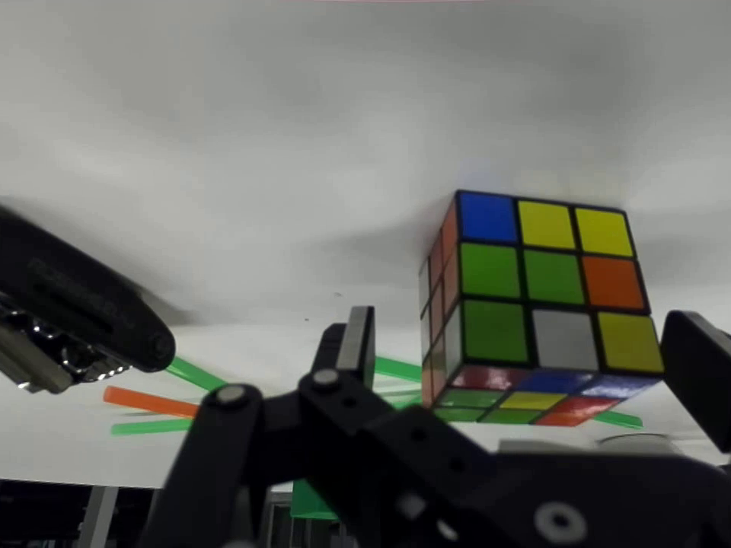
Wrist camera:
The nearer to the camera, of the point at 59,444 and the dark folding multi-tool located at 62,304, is the dark folding multi-tool located at 62,304.
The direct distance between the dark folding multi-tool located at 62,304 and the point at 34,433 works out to 31 centimeters.
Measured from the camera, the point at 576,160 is 14 centimeters away.
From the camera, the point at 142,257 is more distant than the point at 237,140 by 5 centimeters.
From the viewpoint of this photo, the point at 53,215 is 17 centimeters away.
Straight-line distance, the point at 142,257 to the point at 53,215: 3 centimeters.
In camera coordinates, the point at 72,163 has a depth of 14 centimeters.
